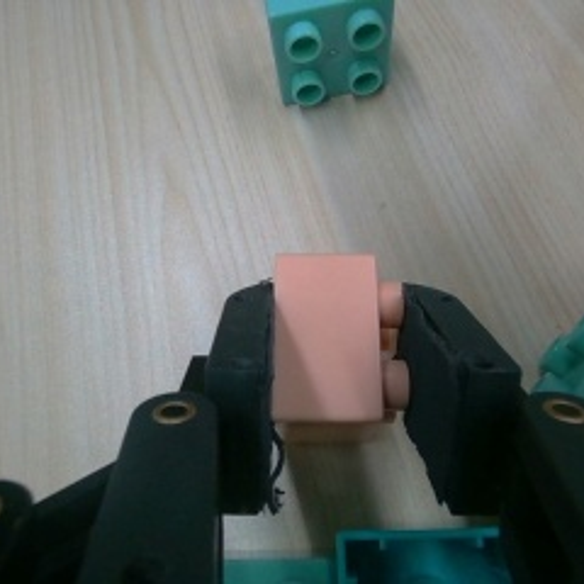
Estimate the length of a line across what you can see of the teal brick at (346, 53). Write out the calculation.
Real size ≈ 3.1 cm
Opposite edges: (273, 53), (388, 53)
Size in the image = 388 − 273 = 115 px
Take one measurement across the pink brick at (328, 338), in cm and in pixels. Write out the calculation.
Real size ≈ 3.0 cm
Opposite edges: (328, 254), (328, 422)
Size in the image = 422 − 254 = 168 px
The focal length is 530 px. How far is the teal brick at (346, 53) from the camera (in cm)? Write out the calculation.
Distance = focal length × real size ÷ size in the image = 530 × 3.1 ÷ 115 = 14.3 cm
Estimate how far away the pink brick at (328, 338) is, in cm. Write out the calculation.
Distance = focal length × real size ÷ size in the image = 530 × 3.0 ÷ 168 = 9.5 cm
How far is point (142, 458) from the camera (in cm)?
6.0
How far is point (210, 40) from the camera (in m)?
0.170
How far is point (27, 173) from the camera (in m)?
0.157
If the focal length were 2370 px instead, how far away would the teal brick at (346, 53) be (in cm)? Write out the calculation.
Distance = focal length × real size ÷ size in the image = 2370 × 3.1 ÷ 115 = 63.9 cm
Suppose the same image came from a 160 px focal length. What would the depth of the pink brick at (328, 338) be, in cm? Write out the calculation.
Distance = focal length × real size ÷ size in the image = 160 × 3.0 ÷ 168 = 2.9 cm
